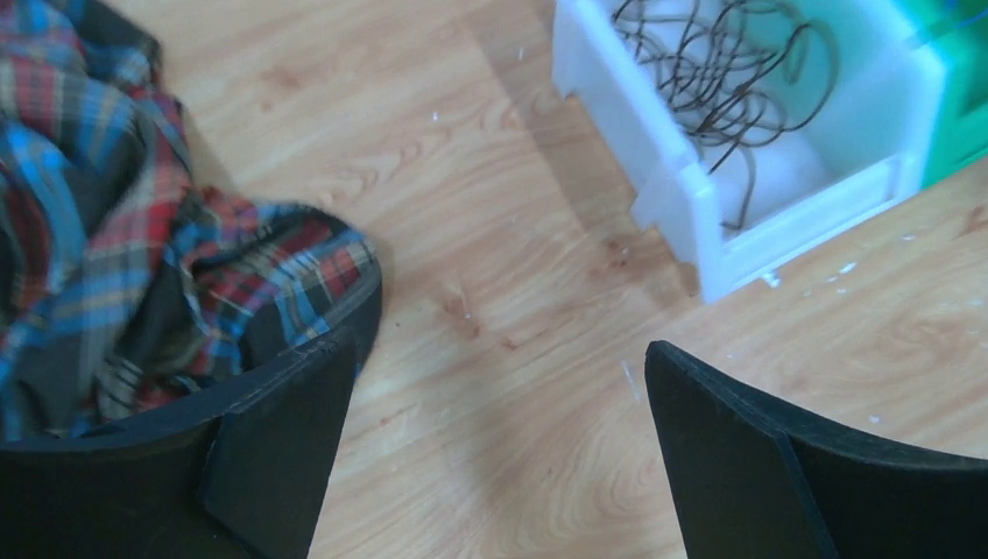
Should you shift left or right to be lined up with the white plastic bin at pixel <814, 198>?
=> right
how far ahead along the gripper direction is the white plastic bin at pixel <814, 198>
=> 9.9 cm
